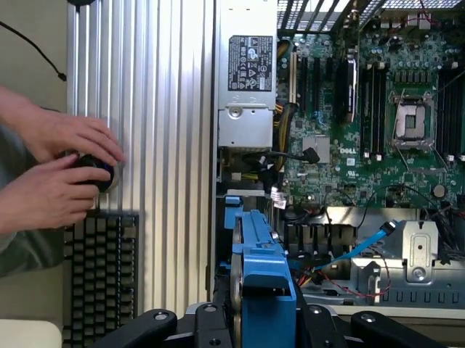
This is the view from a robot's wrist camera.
* **the black label near [251, 52] span across:** 2 inches
